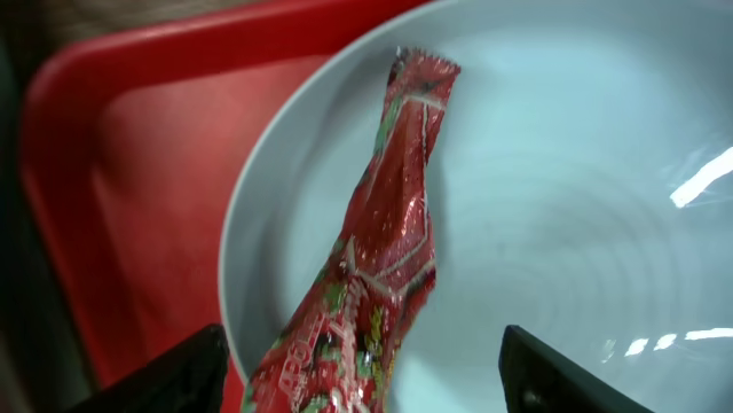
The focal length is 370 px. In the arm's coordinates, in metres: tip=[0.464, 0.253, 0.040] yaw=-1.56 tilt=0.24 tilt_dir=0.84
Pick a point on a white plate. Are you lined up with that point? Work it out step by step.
White plate: at (581, 162)
Spot straight below the gripper: (377, 291)
Error right in the image ≈ 0.059 m
Error up in the image ≈ 0.042 m
Image right, in the arm's axes = (cos(yaw), sin(yaw)) = (cos(-1.56), sin(-1.56)) = (0.011, -1.000)
Image up, in the arm's axes = (-sin(yaw), cos(yaw)) = (1.000, 0.011)
Move = error right · image right + error up · image up = 0.059 · (0.011, -1.000) + 0.042 · (1.000, 0.011) = (0.043, -0.059) m
New position = tip + move = (0.464, 0.253) + (0.043, -0.059) = (0.507, 0.194) m
Distance to move = √(0.043² + (-0.059)²) = 0.073 m
Lined up (within 0.02 m)? 0.073 ≥ 0.02, so no
